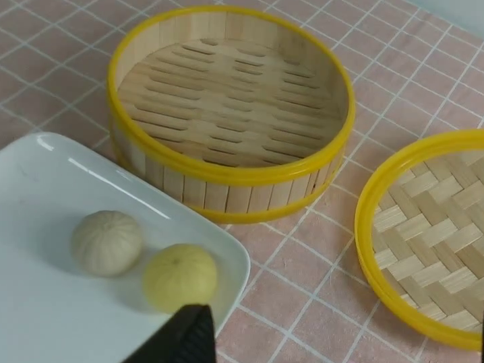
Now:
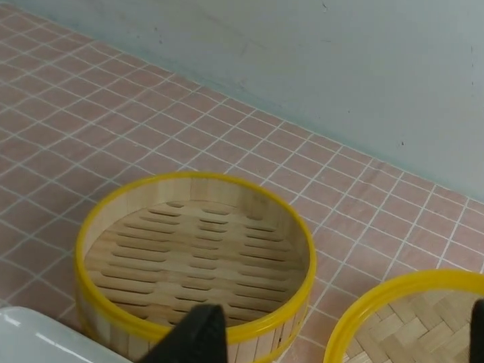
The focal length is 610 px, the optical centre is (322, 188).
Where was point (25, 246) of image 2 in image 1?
[57, 75]
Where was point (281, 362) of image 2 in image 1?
[314, 208]
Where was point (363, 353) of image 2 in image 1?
[396, 206]
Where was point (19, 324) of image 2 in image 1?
[53, 149]
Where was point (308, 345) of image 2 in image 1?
[341, 193]
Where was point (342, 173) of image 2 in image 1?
[386, 22]
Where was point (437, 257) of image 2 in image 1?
[480, 117]
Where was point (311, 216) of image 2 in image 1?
[350, 66]
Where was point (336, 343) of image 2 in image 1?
[370, 194]
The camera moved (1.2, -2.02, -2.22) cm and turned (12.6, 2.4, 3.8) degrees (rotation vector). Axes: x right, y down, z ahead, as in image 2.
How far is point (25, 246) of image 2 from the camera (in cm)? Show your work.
Match in image 1: (57, 75)
Lens distortion: small
With the camera's turn undone = (57, 75) rotated by (-12.6, -2.4, -3.8) degrees = (27, 228)
Shift in y = 228 - 246 = -18 px
Pixels from centre = 228 - 188 = 40 px
Depth = (focal length · move down - pixels from centre · move ahead) / shift = (610 · (-2.02) - 40 · (-2.22)) / (-18) = (-1232.2 - (-88.8)) / (-18) = -1143.4 / (-18) = 63.5 cm
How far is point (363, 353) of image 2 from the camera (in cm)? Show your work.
Match in image 1: (396, 206)
Lens distortion: small
With the camera's turn undone = (396, 206) rotated by (-12.6, -2.4, -3.8) degrees = (378, 339)
Shift in x = 378 - 363 = 15 px
Pixels from centre = 378 - 322 = 56 px
Depth = (focal length · move right - pixels from centre · move ahead) / shift = (610 · 1.2 - 56 · (-2.22)) / 15 = (732 - (-124.32)) / 15 = 856.32 / 15 = 57.1 cm
